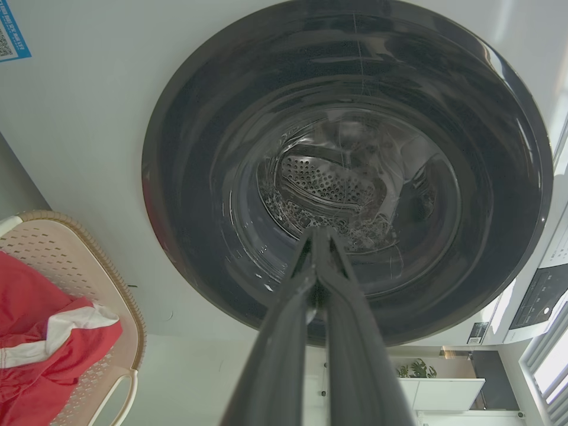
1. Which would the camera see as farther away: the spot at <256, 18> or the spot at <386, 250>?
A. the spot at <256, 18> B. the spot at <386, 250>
B
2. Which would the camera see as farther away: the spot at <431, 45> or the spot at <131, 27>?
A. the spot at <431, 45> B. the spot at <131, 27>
B
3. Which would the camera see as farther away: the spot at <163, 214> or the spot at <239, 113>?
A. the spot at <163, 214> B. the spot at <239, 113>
A
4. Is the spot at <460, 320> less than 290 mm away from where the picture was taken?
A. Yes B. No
B
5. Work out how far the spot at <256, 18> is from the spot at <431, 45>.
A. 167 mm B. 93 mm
A
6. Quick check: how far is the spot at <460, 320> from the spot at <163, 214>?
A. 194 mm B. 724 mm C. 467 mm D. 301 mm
C
